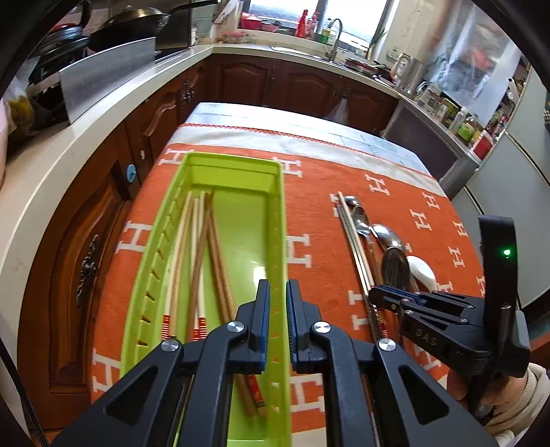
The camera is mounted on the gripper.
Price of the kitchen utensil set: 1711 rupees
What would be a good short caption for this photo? Robot gripper over kitchen utensils
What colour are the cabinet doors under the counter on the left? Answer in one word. Brown
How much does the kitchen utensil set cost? The kitchen utensil set costs 1711 rupees.
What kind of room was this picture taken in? A kitchen
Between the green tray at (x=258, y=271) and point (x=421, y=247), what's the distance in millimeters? 270
